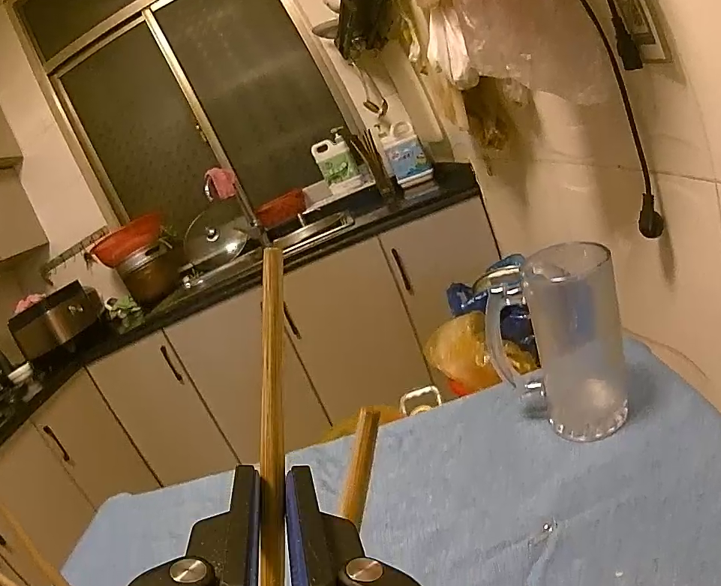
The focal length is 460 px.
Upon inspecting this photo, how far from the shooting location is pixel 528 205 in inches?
38.95

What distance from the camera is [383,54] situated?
150.0 cm

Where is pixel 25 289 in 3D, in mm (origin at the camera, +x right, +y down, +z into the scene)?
(-1583, -66, 1793)

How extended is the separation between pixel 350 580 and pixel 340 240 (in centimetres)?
128.3

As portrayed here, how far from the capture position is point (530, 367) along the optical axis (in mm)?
762

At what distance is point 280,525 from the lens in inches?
4.13

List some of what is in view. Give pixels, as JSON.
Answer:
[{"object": "frosted glass mug", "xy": [573, 344]}]

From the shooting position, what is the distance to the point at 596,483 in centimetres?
30.6

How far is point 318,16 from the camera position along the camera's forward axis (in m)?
1.639

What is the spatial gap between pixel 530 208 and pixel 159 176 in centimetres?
154.3

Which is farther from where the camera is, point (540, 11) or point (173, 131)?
point (173, 131)

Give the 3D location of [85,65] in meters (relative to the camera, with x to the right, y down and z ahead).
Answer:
(-1.172, -1.110, 1.662)

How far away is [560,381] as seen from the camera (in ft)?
1.165

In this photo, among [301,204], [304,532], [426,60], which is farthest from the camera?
[301,204]

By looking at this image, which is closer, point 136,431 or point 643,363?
point 643,363

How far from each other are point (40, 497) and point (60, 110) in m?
1.657

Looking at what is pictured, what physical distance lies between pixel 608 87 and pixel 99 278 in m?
2.008

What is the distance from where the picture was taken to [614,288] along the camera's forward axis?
326 mm
